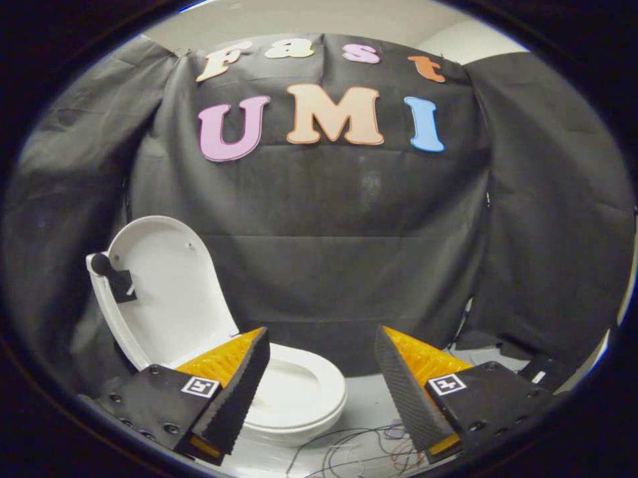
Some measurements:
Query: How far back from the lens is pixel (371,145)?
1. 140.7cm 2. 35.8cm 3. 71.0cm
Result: 3
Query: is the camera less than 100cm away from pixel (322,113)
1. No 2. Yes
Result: 2
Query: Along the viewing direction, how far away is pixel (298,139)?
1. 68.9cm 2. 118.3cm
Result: 1
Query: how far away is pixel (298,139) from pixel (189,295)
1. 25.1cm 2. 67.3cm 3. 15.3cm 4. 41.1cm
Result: 2
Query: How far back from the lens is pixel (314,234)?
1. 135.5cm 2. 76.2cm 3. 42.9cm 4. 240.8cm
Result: 2
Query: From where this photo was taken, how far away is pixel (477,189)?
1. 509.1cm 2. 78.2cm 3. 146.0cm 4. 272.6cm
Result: 2
